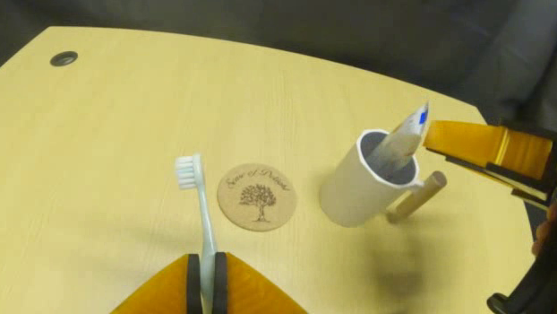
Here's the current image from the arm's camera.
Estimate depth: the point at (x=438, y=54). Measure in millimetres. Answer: 649
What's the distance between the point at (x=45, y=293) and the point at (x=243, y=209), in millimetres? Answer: 274
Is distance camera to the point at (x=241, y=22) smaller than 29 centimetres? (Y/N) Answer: N
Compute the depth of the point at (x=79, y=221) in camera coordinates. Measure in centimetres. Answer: 28.0
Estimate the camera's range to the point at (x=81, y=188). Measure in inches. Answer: 12.0
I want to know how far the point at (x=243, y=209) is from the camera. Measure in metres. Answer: 0.351
